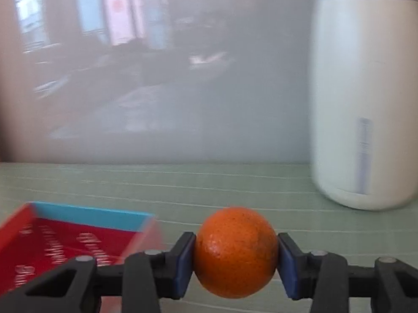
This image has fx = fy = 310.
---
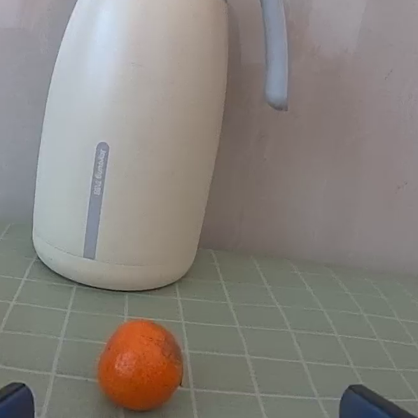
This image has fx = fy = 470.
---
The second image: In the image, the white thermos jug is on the left.
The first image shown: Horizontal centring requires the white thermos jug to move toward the left.
